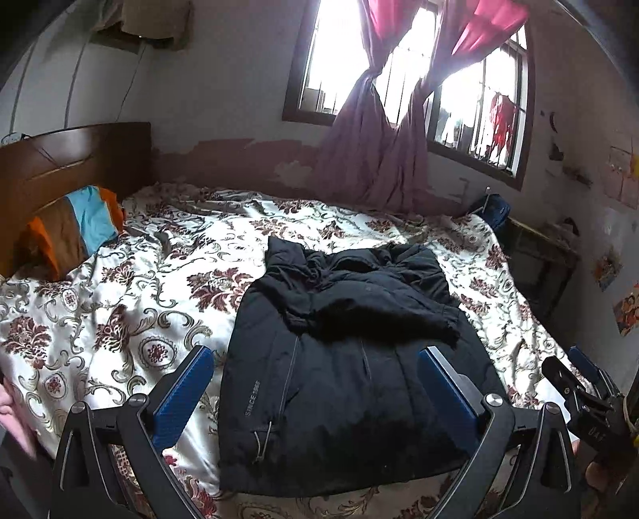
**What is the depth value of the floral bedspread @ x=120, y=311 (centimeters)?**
39.6 cm

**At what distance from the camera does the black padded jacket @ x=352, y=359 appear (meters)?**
0.382 m

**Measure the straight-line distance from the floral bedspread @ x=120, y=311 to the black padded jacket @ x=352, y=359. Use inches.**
18.7 in

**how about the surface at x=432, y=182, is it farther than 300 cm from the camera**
no

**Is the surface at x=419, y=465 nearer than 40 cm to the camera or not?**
yes

